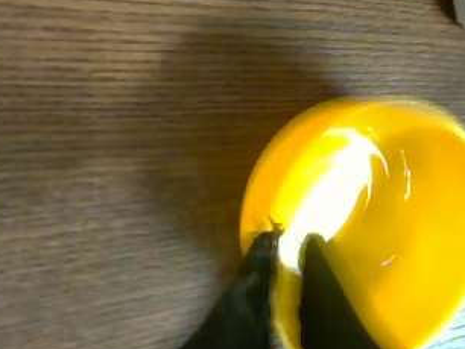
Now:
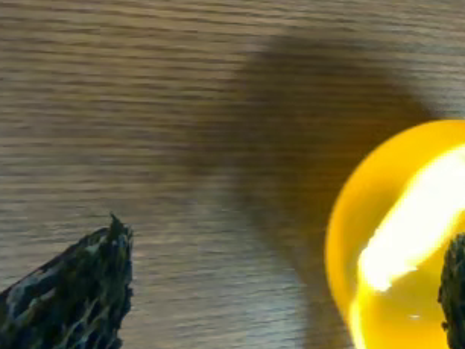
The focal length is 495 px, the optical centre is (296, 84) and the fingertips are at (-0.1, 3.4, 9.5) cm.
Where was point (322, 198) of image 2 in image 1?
[240, 175]
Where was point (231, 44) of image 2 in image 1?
[145, 24]
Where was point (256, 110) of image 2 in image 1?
[171, 90]
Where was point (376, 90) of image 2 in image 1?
[290, 67]
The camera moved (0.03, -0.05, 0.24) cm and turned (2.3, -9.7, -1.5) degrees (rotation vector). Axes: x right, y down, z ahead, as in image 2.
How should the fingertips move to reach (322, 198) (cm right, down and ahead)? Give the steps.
Same point in image 1: (240, 175)
Lens distortion: small
Corrected for the turn = (240, 175) rotated by (-2.3, 9.7, 1.5) degrees = (321, 195)
Disparity in y = 195 - 198 = -3 px, too small to triangulate
Estimated depth ≈ 12.8 cm
Right of the camera = (x - centre x) · depth / focal length = (322 - 296) · 12.8 / 495 = 0.7 cm
Down from the camera = (y - centre y) · depth / focal length = (198 - 84) · 12.8 / 495 = 2.9 cm
From the fingertips = (right, down, depth) - fingertips = (0.7, 2.9, 12.8) - (-0.1, 3.4, 9.5) = (0.8, -0.5, 3.3) cm
Between the fingers? no
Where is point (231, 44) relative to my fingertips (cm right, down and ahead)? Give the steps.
Same point in image 1: (145, 24)
Lens distortion: small
Corrected for the turn = (145, 24) rotated by (-2.3, 9.7, 1.5) degrees = (235, 43)
Disparity in x = 235 - 231 = 4 px, too small to triangulate
Estimated depth ≈ 12.1 cm
Right of the camera = (x - centre x) · depth / focal length = (231 - 296) · 12.1 / 495 = -1.6 cm
Down from the camera = (y - centre y) · depth / focal length = (44 - 84) · 12.1 / 495 = -1.0 cm
From the fingertips = (right, down, depth) - fingertips = (-1.6, -1.0, 12.1) - (-0.1, 3.4, 9.5) = (-1.5, -4.4, 2.6) cm
Between the fingers? no
